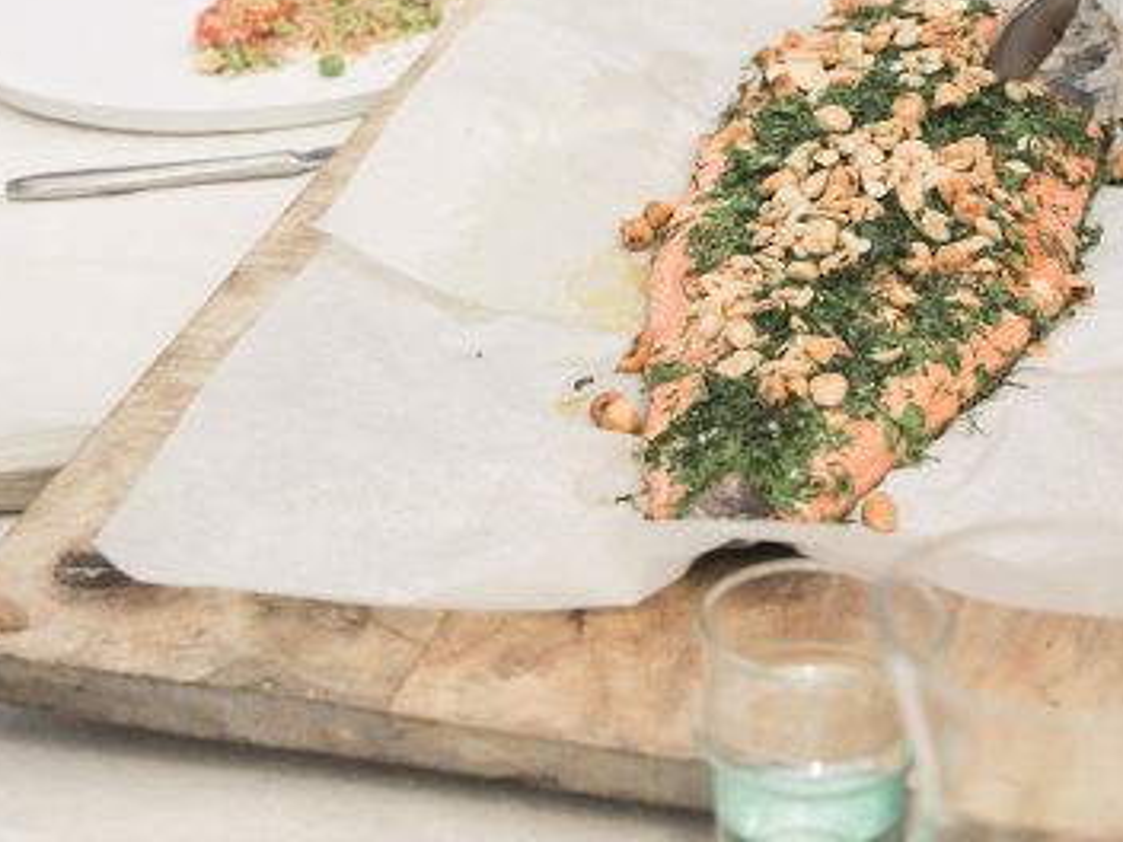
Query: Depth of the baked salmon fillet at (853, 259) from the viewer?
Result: The camera is 1.84 metres from the baked salmon fillet at (853, 259).
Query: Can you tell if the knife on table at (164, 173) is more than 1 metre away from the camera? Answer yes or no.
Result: yes
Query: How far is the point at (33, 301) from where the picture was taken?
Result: Depth: 1.90 metres.
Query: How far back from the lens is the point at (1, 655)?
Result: Estimated at 1.58 metres.
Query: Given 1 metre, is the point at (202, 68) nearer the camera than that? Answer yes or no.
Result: no
